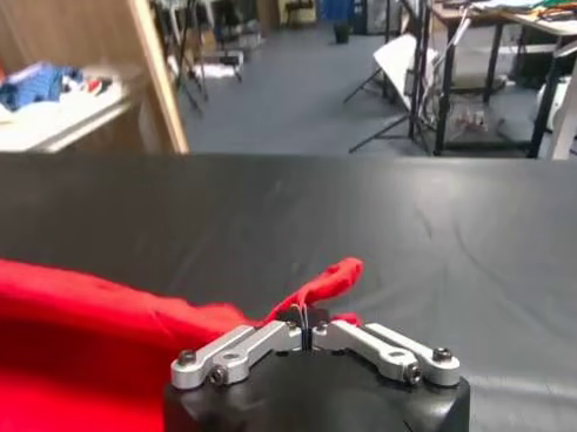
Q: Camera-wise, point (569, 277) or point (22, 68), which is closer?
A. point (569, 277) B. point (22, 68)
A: A
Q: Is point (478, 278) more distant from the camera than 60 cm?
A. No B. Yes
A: A
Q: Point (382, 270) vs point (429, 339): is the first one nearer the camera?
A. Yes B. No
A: B
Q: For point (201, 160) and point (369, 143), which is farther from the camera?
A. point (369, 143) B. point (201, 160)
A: A
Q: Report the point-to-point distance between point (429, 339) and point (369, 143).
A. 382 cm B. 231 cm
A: B
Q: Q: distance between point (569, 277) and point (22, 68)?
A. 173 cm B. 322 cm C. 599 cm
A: A
